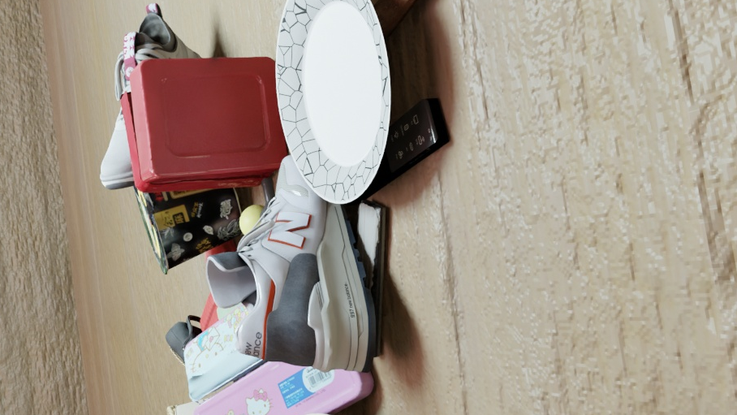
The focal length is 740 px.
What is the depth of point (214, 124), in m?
0.737
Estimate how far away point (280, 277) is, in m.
0.610
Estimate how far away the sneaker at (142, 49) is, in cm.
88.1
